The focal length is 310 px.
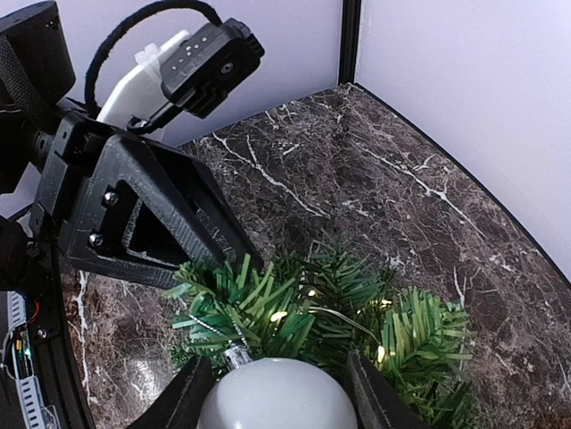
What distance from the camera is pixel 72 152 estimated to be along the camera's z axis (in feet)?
0.36

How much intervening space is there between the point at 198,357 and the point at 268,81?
63.0 cm

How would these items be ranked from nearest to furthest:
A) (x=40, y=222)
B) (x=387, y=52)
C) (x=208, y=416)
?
(x=208, y=416) → (x=40, y=222) → (x=387, y=52)

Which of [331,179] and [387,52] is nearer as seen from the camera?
[331,179]

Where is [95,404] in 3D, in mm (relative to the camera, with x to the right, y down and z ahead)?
(-236, 244, 294)

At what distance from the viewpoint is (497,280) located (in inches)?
14.36

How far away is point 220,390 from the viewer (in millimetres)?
74

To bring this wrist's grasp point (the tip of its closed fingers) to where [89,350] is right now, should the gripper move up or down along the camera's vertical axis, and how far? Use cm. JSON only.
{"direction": "down", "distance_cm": 13.4}

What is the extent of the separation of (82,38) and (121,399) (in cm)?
52.3

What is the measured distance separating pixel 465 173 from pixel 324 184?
27.2 cm

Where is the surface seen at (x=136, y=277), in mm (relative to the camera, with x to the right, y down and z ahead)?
(-63, 28, 125)

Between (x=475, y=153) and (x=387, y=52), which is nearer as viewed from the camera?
(x=475, y=153)

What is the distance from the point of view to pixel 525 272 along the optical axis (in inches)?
14.41

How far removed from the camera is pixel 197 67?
0.13m

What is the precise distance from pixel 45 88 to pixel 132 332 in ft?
1.06

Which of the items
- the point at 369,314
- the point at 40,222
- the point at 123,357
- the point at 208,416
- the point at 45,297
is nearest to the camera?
the point at 208,416

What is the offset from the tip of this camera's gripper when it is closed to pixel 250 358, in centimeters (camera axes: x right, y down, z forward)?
(-0.9, -0.4, 0.0)

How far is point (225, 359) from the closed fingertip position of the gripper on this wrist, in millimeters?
18

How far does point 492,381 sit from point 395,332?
32.8 centimetres

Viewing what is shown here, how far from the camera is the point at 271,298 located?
0.12 metres

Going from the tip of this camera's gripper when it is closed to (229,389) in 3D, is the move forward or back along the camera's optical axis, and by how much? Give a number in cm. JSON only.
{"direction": "back", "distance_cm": 2.1}

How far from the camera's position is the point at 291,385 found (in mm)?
70

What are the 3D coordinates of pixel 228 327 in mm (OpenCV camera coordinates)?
(-19, 43, 111)

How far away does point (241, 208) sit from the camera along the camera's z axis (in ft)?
1.52

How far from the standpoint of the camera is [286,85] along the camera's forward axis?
2.139ft

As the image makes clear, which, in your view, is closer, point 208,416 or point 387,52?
point 208,416
